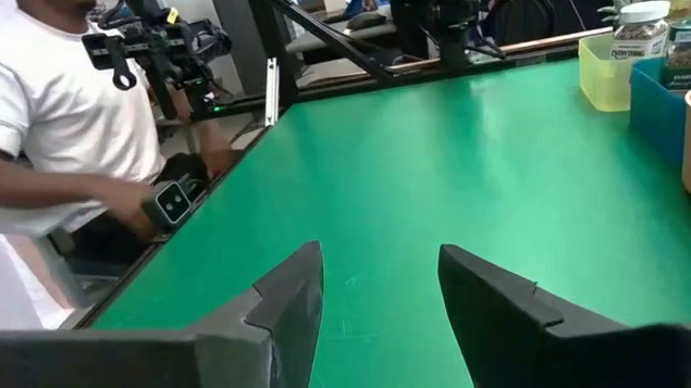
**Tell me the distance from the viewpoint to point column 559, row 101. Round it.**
It's 49 centimeters away.

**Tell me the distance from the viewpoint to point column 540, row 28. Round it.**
It's 135 centimeters away.

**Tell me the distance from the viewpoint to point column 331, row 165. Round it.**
It's 50 centimeters away.

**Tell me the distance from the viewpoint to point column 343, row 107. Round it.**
It's 69 centimeters away.

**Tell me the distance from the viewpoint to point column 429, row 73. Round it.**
It's 70 centimeters away.

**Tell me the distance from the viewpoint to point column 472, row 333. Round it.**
It's 8 centimeters away.

